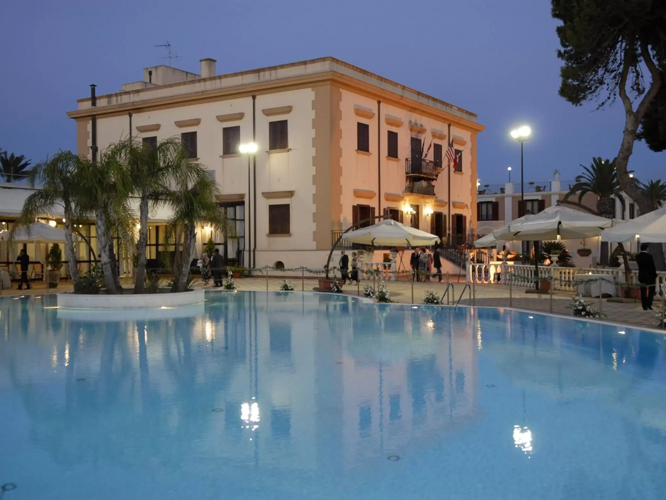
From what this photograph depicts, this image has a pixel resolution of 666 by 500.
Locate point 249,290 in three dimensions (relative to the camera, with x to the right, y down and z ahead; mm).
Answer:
(-3013, 1454, 22509)

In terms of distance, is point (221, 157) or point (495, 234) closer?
point (495, 234)

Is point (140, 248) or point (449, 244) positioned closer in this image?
point (140, 248)

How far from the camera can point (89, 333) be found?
12828 millimetres

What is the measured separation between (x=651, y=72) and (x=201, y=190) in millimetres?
17878

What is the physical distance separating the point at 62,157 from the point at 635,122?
792 inches

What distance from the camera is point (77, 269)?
1902 cm

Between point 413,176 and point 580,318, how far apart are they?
1789 cm

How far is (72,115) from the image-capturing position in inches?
1324

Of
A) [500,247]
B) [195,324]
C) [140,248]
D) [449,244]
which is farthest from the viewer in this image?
[500,247]

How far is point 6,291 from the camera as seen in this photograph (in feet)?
75.0

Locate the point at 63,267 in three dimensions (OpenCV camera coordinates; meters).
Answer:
(-11.93, 0.78, 27.74)

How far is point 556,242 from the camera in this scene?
3971 cm

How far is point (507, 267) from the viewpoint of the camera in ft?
77.5

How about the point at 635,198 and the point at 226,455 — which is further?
the point at 635,198

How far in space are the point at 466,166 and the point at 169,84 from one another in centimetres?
1683

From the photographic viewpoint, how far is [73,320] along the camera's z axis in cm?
1489

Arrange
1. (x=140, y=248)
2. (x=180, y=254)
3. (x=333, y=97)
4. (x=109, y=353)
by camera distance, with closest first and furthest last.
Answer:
(x=109, y=353)
(x=140, y=248)
(x=180, y=254)
(x=333, y=97)

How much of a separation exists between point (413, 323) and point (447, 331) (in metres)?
1.29

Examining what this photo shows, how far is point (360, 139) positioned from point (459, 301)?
13028 mm

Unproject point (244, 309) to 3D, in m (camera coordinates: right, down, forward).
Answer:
(-2.43, 1.62, 17.16)

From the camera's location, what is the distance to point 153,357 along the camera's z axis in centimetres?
1017

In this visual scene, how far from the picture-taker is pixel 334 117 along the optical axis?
26.8 metres
